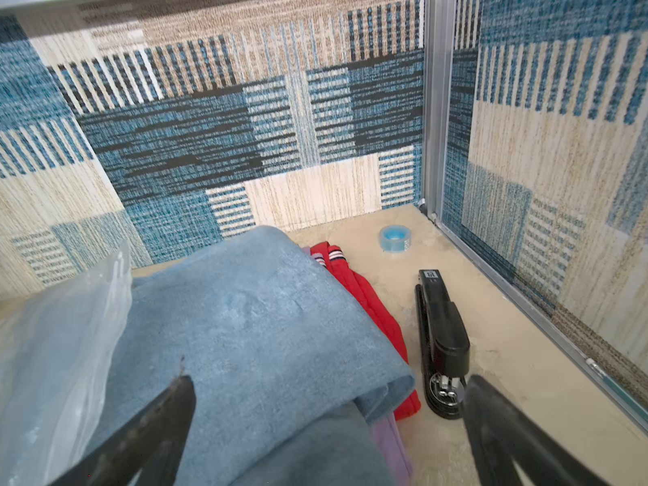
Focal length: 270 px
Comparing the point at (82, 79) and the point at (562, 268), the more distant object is the point at (82, 79).
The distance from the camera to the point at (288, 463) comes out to six inches.
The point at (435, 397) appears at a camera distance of ten inches.
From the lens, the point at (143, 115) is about seventeen inches away.
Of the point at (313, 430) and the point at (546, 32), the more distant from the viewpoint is the point at (546, 32).
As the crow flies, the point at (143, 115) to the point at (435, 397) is twenty-one inches.
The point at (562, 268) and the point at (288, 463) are fourteen inches apart.
